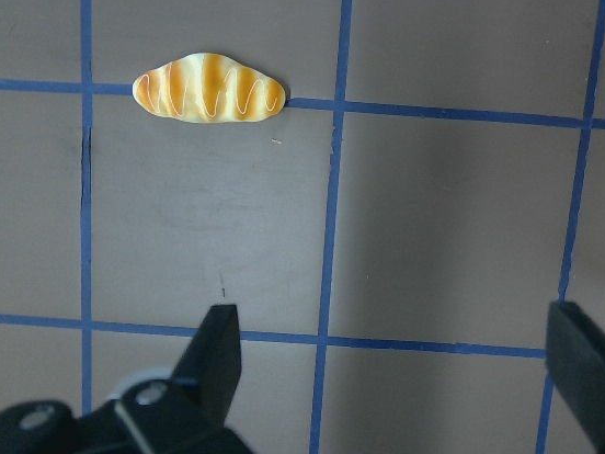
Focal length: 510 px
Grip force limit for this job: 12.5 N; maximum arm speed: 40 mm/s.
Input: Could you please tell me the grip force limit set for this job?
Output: 12.5 N
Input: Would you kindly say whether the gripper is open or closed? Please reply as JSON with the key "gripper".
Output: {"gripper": "open"}
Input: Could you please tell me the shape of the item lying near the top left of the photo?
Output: It is an elongated oval that tapers towards its ends.
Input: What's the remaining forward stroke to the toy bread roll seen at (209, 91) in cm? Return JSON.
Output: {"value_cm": 26.2}
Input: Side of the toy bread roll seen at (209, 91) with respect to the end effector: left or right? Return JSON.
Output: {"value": "left"}
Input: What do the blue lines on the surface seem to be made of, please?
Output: Blue tape, it seems
